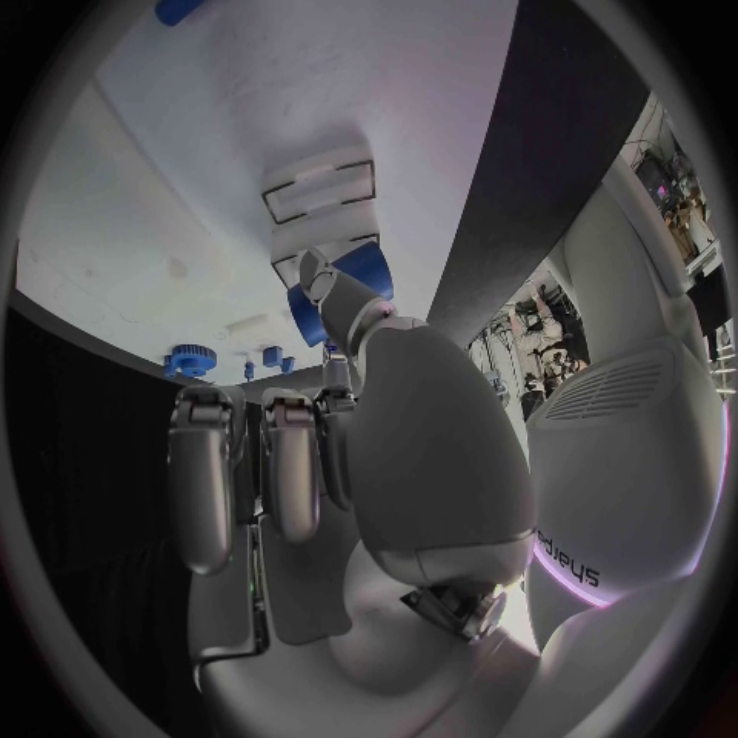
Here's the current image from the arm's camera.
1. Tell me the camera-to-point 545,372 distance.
approx. 2032mm
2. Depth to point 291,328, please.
approx. 221mm
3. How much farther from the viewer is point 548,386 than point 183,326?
approx. 1835mm
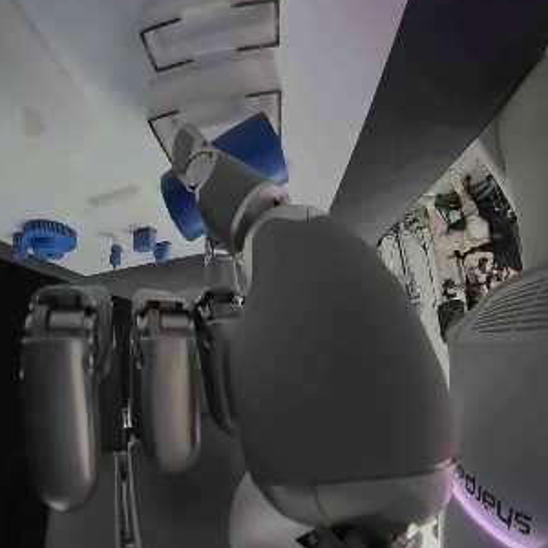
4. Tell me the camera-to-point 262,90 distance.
approx. 103mm
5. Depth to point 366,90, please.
approx. 134mm
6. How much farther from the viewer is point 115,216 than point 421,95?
approx. 61mm
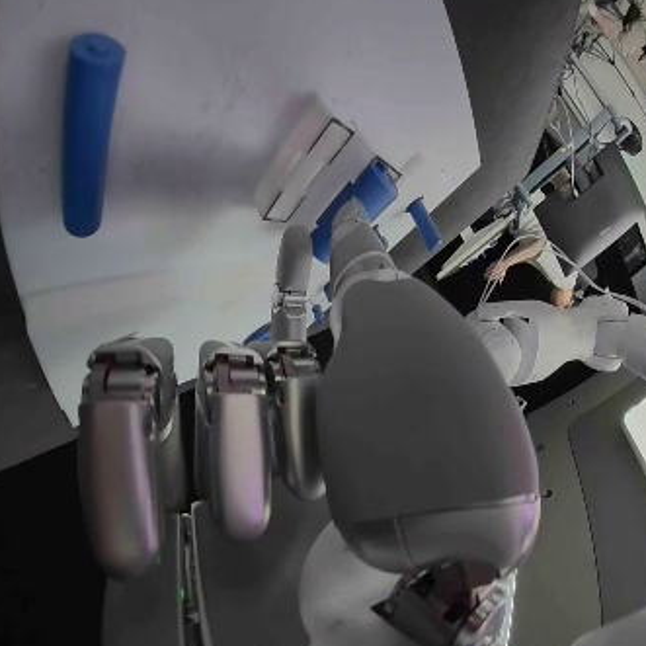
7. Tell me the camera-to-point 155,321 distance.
approx. 165mm
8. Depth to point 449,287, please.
approx. 2204mm
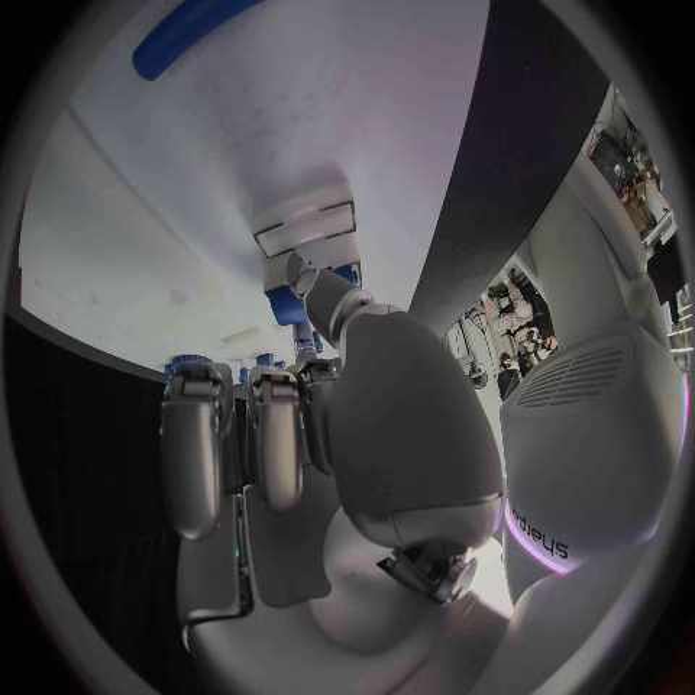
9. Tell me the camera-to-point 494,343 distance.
approx. 2233mm
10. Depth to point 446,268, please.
approx. 187mm
